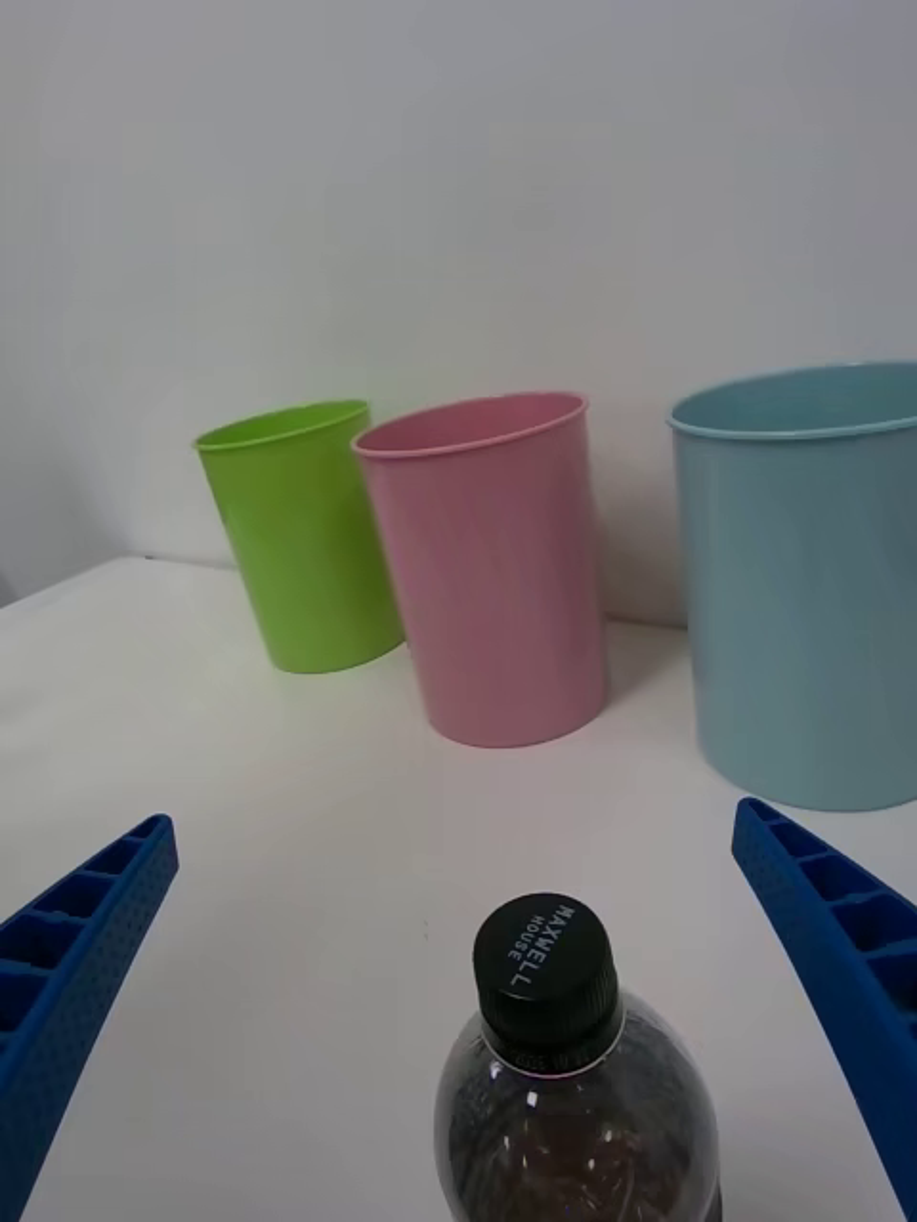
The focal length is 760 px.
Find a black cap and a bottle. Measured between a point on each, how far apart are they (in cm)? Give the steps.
Black cap: pixel (549, 974), depth ≈ 15.2 cm
Bottle: pixel (574, 1119), depth ≈ 15.9 cm
Gap in the image plane ≈ 3.5 cm
Depth gap = 15.9 − 15.2 = 0.7 cm
Distance = √(gap in the image plane² + depth gap²) = √(3.5² + 0.7²) = 3.6 cm
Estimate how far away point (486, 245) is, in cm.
60.1
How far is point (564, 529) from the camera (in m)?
0.49
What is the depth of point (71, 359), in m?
1.03
